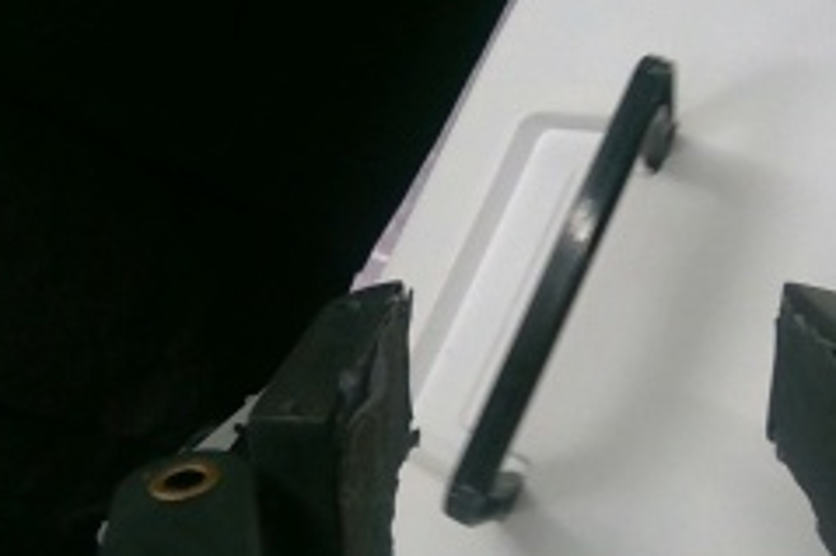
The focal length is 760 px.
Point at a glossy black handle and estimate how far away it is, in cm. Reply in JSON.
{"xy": [638, 131], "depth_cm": 18.5}
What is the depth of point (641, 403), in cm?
18.5
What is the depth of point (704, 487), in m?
0.168
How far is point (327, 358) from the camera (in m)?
0.082
